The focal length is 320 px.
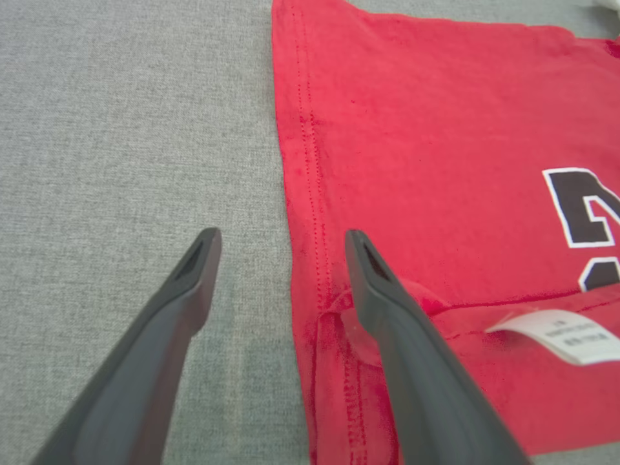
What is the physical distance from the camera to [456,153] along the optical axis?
17.3 cm

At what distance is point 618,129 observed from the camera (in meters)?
0.207

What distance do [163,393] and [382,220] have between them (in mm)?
116

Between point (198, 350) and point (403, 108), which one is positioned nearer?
point (198, 350)

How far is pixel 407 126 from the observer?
17.2cm

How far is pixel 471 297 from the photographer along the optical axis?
14.9 cm

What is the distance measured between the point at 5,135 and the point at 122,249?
0.085 meters

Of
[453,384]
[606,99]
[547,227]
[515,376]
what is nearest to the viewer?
[453,384]

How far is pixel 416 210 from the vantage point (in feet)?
0.513

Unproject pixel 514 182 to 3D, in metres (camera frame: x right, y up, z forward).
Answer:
(0.107, 0.027, 0.175)

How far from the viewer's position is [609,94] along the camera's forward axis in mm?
215

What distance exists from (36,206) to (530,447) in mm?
229

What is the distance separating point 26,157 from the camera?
129mm

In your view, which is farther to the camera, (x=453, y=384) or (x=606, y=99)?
(x=606, y=99)

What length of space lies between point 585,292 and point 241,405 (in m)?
0.168

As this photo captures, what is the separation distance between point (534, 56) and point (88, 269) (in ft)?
0.952

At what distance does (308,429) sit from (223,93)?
16.1cm

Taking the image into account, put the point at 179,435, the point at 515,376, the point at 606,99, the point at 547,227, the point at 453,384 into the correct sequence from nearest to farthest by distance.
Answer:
the point at 453,384 < the point at 179,435 < the point at 515,376 < the point at 547,227 < the point at 606,99

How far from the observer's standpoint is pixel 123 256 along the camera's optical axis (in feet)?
0.411

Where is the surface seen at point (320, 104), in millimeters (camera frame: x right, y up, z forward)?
(5, 67, 162)

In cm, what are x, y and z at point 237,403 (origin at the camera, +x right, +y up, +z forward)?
(-2.8, -6.6, 12.1)

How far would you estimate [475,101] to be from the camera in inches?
7.47

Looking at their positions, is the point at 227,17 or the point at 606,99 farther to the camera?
the point at 606,99
